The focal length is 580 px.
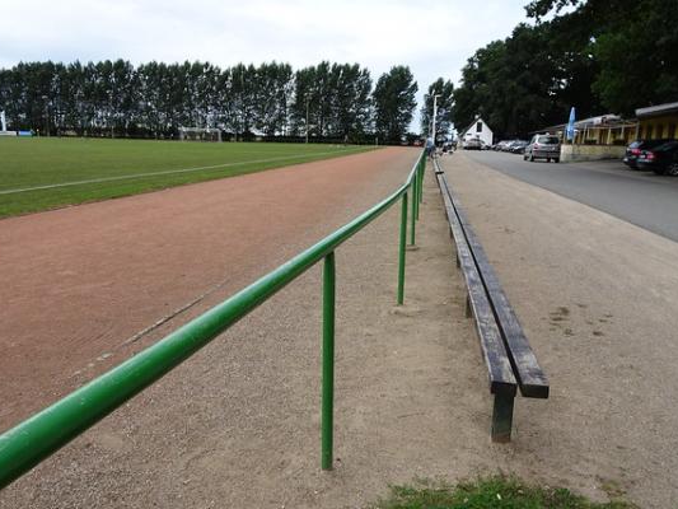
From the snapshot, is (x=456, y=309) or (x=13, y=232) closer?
(x=456, y=309)

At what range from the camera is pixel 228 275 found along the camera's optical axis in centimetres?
628

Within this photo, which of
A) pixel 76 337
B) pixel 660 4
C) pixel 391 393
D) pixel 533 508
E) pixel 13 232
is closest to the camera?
pixel 533 508

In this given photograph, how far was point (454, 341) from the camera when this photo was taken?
178 inches

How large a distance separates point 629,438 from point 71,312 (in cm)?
427

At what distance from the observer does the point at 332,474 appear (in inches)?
109

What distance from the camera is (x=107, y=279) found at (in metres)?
5.96

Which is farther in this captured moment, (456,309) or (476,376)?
(456,309)

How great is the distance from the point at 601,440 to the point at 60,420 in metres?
2.87

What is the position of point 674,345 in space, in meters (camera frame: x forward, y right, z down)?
(4.46, 2.60, 0.70)

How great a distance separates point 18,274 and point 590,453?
5.66 meters

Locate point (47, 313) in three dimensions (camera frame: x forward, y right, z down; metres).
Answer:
(4.86, -2.45, 0.50)

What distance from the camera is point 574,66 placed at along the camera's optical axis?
77955 millimetres

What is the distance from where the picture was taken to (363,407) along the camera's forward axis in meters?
3.41

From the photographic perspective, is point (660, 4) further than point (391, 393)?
Yes

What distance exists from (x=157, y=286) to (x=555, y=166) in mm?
30263

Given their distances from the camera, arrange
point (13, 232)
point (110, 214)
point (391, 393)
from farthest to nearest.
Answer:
point (110, 214), point (13, 232), point (391, 393)

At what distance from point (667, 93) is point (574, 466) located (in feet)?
108

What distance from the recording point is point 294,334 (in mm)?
4560

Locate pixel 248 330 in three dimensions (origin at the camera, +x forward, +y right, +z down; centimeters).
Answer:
(463, -72, 61)

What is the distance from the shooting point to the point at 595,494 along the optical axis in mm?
2609

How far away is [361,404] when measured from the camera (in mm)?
3457

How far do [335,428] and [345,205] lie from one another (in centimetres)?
977
